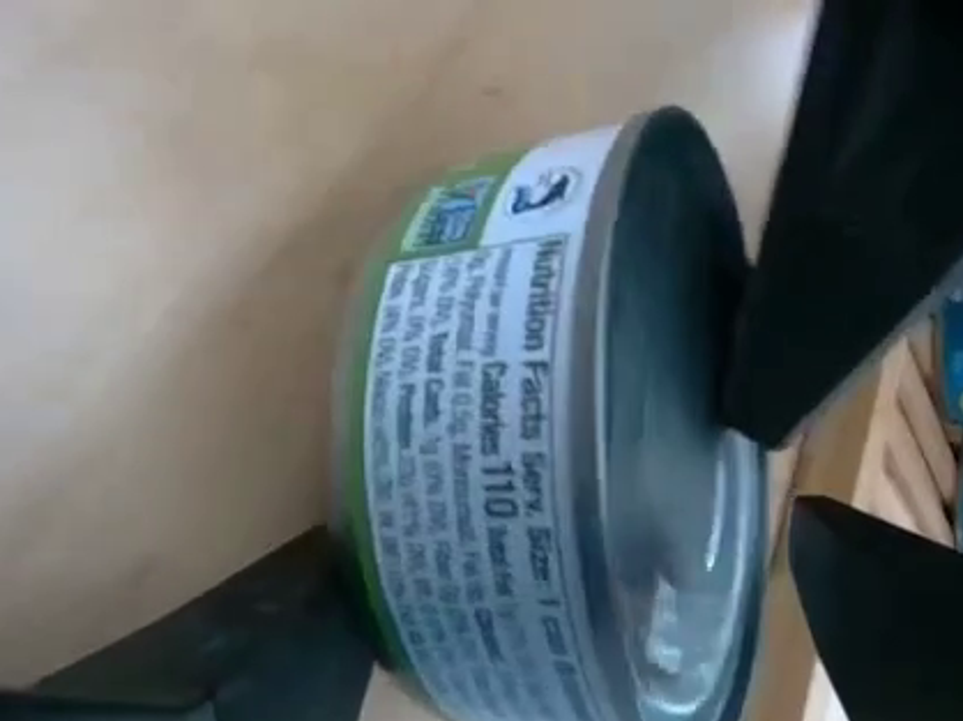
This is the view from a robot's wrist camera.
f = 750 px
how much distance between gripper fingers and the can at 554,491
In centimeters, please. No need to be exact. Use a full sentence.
Right now, the can at 554,491 is 4 cm from the gripper tips.
